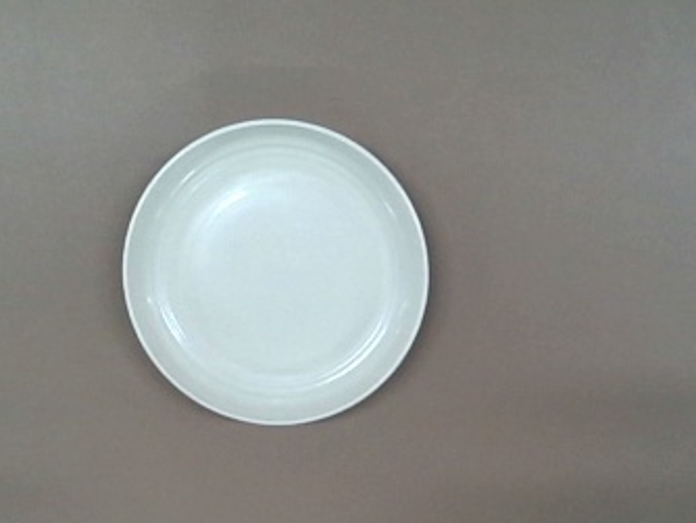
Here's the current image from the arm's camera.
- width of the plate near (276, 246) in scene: 19.8 centimeters
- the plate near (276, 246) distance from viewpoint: 54.0 centimeters
